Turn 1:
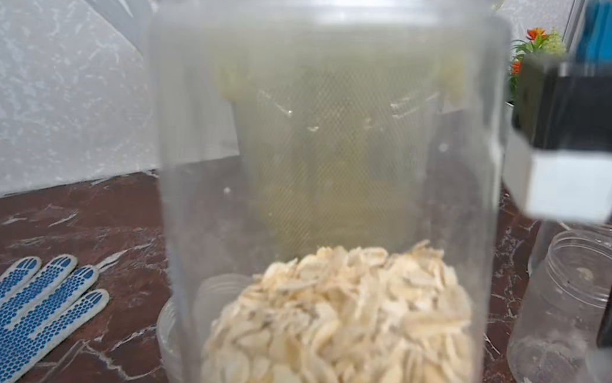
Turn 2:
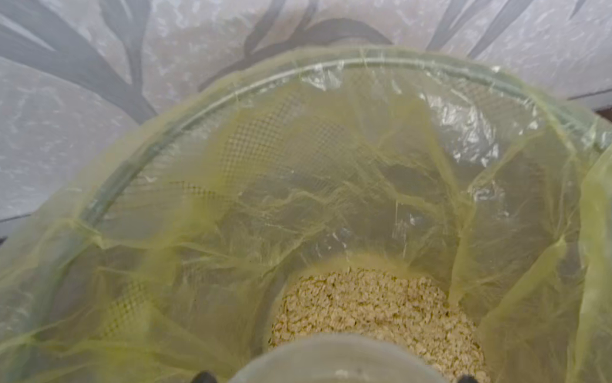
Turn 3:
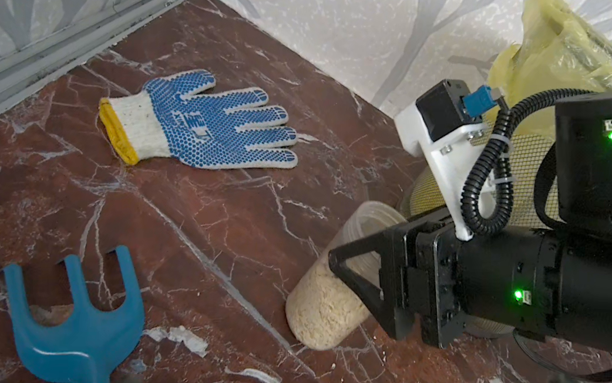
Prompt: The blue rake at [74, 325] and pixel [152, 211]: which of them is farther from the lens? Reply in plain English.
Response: Depth comparison of the blue rake at [74, 325] and pixel [152, 211]: the farther is pixel [152, 211].

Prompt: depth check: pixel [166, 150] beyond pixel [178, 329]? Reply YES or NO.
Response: YES

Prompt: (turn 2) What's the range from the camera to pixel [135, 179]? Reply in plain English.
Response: The estimated depth of pixel [135, 179] from the camera is 17.7 cm.

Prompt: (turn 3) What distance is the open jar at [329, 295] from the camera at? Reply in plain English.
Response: The open jar at [329, 295] appears at a camera distance of 32.3 cm.

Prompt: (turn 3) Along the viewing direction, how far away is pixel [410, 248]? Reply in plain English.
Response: Pixel [410, 248] lies at roughly 23.3 cm from the camera.

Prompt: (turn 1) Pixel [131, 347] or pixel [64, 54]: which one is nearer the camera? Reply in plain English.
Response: Of pixel [64, 54] and pixel [131, 347], the one nearer the lens is pixel [131, 347].

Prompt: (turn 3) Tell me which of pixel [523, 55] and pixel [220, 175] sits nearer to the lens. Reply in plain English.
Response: Checking pixel [523, 55] against pixel [220, 175], the one with less depth is pixel [523, 55].

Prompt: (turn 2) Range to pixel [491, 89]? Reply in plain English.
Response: Along the camera's viewing axis, pixel [491, 89] is 17.2 cm out.

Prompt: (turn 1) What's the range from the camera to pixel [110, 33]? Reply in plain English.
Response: The image puts pixel [110, 33] at a depth of 55.0 cm.

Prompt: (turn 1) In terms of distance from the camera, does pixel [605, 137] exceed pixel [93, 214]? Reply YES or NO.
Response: NO

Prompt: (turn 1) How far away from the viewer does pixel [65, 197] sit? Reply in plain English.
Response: The distance from the camera to pixel [65, 197] is 56.4 cm.

